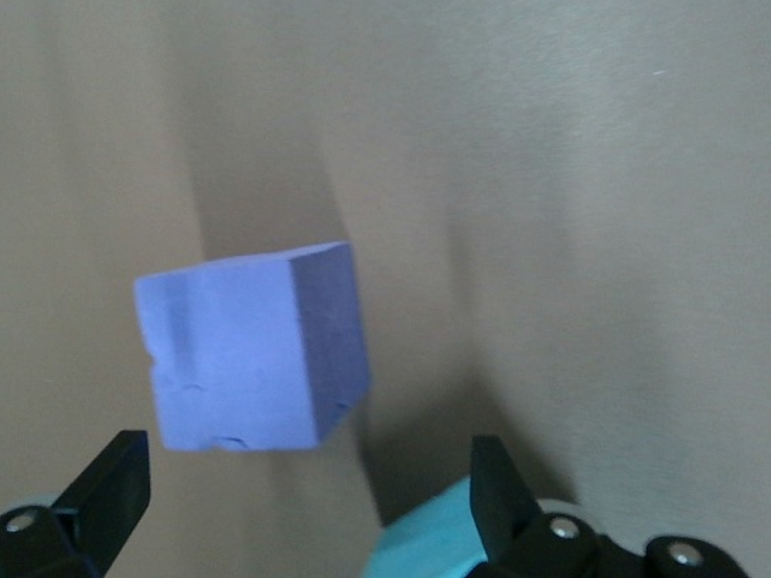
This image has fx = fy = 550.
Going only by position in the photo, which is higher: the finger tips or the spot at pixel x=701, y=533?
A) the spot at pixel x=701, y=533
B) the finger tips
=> B) the finger tips
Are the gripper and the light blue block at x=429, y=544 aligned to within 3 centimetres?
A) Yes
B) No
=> B) No
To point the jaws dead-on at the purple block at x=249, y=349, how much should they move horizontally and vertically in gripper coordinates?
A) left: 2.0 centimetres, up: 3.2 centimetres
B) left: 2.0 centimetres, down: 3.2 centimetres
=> A) left: 2.0 centimetres, up: 3.2 centimetres
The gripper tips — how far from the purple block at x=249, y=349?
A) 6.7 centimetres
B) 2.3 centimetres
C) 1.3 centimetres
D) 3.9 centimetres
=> D) 3.9 centimetres
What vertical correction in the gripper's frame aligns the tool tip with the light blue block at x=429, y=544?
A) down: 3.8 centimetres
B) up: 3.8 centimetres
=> A) down: 3.8 centimetres
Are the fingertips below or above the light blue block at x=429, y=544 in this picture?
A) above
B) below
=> A) above
